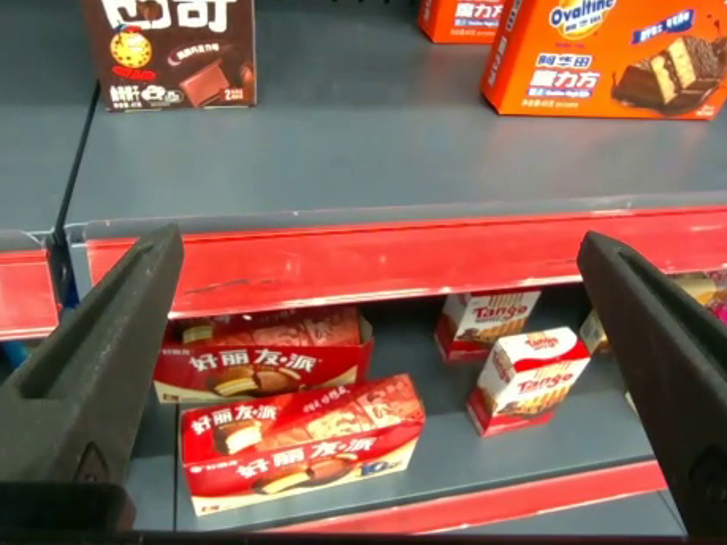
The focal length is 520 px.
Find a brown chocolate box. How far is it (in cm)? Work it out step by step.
Location: (168, 21)
Edges: (91, 43), (254, 37)
Size in the image = √((254 - 91)² + (43 - 37)²) = 163 px
Physical size ≈ 8.9 cm
Depth = focal length × physical size / size in the image = 520 × 8.9 / 163 = 28.4 cm
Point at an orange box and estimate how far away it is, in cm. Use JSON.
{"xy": [620, 45], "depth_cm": 32.3}
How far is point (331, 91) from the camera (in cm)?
35.2
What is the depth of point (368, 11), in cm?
47.5
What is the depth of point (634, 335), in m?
0.099
